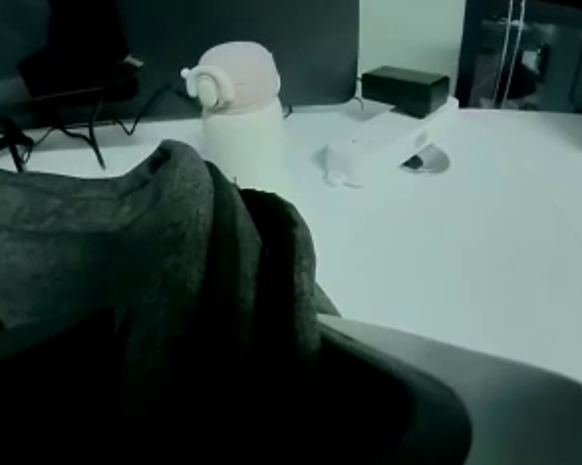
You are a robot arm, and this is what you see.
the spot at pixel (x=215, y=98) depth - 19.6cm
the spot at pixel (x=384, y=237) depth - 24.9cm
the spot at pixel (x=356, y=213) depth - 26.7cm
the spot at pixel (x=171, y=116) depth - 38.5cm
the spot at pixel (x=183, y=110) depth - 37.8cm
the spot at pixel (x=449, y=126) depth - 35.3cm
